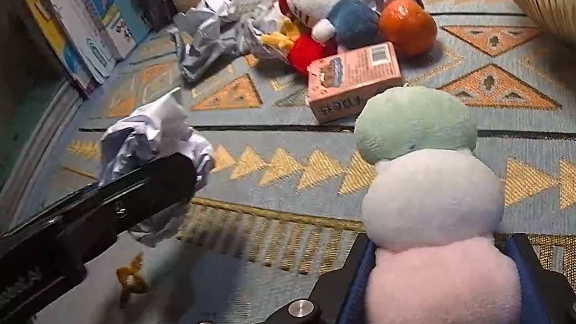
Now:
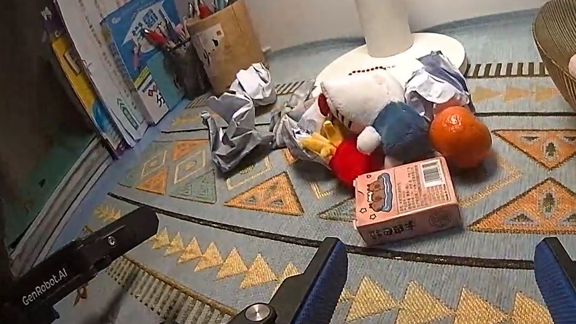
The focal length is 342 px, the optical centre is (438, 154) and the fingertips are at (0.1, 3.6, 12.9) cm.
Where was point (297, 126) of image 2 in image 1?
[259, 30]
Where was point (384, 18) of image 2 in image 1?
out of view
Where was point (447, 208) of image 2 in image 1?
[391, 81]
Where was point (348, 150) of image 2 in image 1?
[305, 43]
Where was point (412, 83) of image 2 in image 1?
out of view
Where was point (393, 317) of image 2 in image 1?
[339, 182]
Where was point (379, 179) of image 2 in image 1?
[331, 62]
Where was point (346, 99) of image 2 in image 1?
out of view
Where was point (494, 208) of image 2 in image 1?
[438, 86]
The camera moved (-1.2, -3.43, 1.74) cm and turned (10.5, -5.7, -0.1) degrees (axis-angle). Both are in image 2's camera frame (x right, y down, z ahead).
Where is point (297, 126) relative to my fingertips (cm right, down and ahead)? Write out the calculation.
Match in image 1: (259, 30)
Lens distortion: too large to triangulate
Depth ≈ 23.9 cm
Right of the camera ≈ -10.5 cm
Down from the camera ≈ -2.2 cm
From the fingertips = (right, down, depth) − fingertips = (-10.5, -2.2, 23.9) − (0.1, 3.6, 12.9) = (-10.6, -5.8, 11.0) cm
Between the fingers? no
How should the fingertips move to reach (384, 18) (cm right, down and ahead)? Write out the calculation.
Match in image 1: out of view, so can't triangulate
Depth ≈ 32.2 cm
Right of the camera ≈ -5.4 cm
Down from the camera ≈ -13.8 cm
From the fingertips = (right, down, depth) − fingertips = (-5.4, -13.8, 32.2) − (0.1, 3.6, 12.9) = (-5.5, -17.4, 19.3) cm
Between the fingers? no
